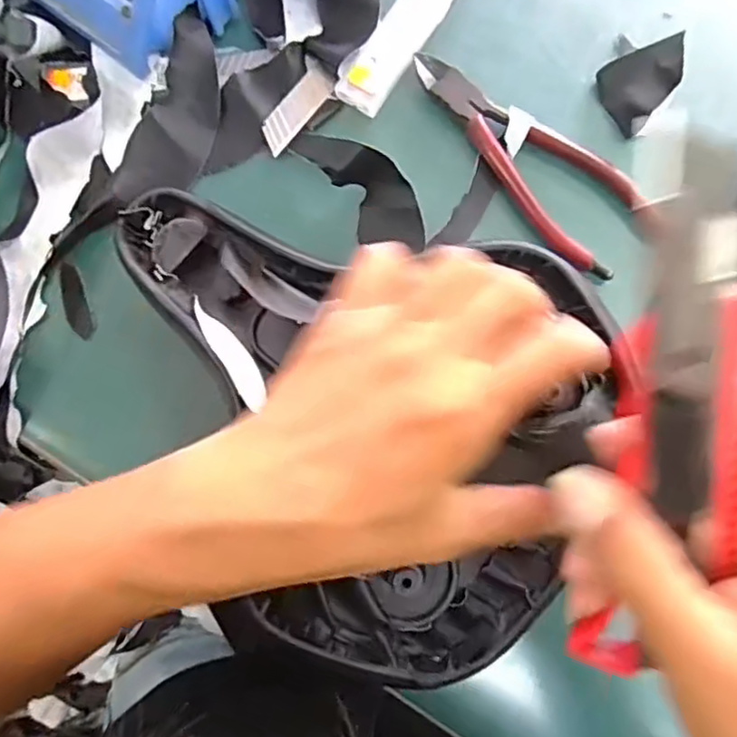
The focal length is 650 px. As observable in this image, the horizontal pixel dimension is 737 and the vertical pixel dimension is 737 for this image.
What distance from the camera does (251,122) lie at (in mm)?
346

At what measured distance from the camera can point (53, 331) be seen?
1.108ft

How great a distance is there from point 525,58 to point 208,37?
0.173m

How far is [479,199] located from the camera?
33.8 centimetres

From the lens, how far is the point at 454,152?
0.340m

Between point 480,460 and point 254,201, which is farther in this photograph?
point 254,201

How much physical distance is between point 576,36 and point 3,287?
336mm

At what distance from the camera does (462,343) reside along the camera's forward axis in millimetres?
207

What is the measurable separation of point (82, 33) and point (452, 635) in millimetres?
346

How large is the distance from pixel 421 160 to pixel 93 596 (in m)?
0.253

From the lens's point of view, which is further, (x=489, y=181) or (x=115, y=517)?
(x=489, y=181)

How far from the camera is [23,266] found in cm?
34.1

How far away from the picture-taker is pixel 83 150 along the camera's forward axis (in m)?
0.339

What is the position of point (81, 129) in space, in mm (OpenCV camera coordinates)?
(-150, -127, 335)

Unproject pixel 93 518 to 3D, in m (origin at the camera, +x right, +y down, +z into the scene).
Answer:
(-0.086, 0.046, 0.211)

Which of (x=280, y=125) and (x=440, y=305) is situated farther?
(x=280, y=125)

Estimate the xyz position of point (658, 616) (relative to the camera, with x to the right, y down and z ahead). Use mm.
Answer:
(73, 61, 166)

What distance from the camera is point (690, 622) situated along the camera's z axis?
0.164 m

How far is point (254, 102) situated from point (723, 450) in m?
0.288

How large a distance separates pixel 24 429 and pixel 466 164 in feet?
0.863

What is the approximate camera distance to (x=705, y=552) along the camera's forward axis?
0.572 ft
